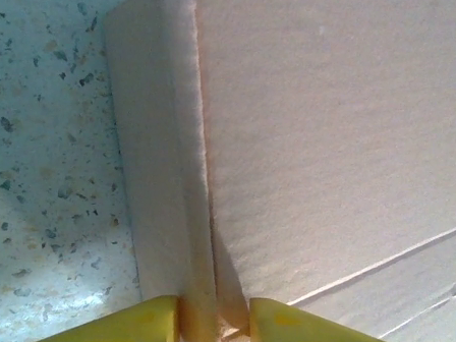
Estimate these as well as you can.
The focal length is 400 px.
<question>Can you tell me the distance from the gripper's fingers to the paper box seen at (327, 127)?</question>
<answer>5.2 centimeters</answer>
